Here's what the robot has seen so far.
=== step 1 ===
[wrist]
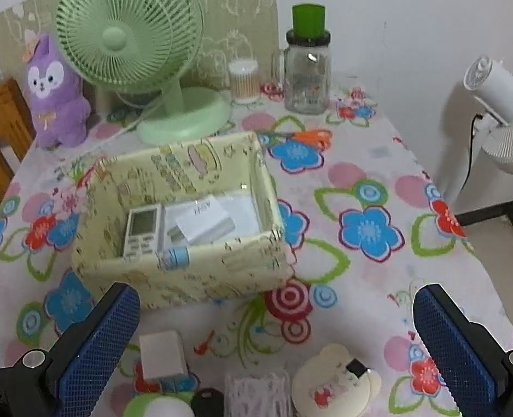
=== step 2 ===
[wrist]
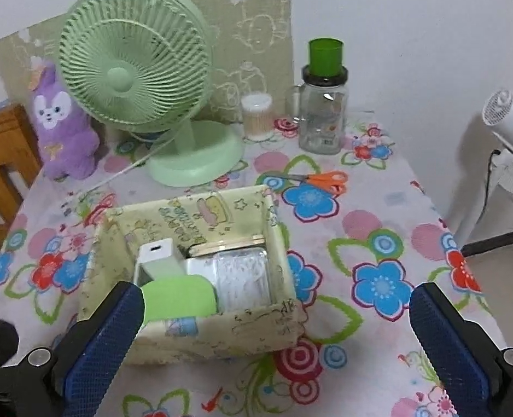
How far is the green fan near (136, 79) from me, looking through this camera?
35.5 cm

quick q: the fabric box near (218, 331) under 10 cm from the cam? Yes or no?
no

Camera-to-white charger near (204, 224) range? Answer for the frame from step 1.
37.7 cm

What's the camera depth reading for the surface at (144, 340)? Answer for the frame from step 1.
30.0 cm

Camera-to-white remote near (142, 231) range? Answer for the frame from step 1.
38.6 cm

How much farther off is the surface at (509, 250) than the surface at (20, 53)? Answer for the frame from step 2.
68.8 cm

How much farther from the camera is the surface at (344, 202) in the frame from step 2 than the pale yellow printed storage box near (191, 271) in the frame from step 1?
18.4 cm

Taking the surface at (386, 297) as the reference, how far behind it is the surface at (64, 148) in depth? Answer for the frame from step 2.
16.9 cm

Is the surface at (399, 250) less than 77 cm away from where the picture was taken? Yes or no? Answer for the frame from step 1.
yes

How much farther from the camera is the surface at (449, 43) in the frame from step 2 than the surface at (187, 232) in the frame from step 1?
18.3 cm

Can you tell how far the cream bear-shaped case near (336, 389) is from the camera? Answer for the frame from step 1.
26.7 cm

